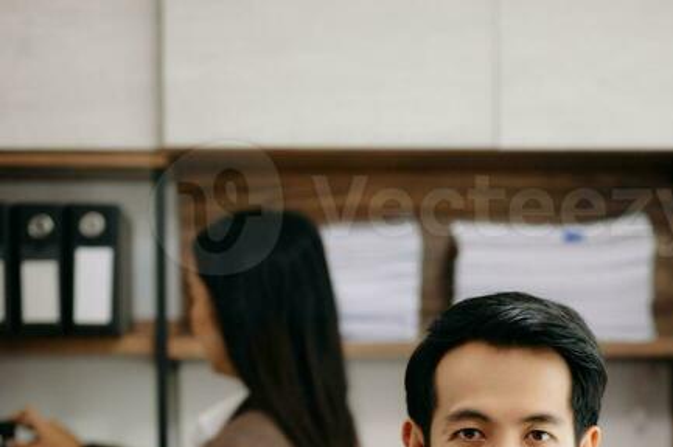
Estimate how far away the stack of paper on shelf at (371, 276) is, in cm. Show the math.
Opposite edges: (370, 222), (370, 345)
Physical span ≈ 19.7 cm
Span in the image = 345 - 222 = 123 px
Focal length ≈ 3380 px
Distance = focal length * physical span / span in the image = 3380 * 19.7 / 123 = 541.3 cm
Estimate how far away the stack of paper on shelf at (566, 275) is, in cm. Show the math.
Opposite edges: (454, 279), (654, 279)
Physical span ≈ 32.0 cm
Span in the image = 654 - 454 = 200 px
Distance = focal length * physical span / span in the image = 3380 * 32.0 / 200 = 540.8 cm
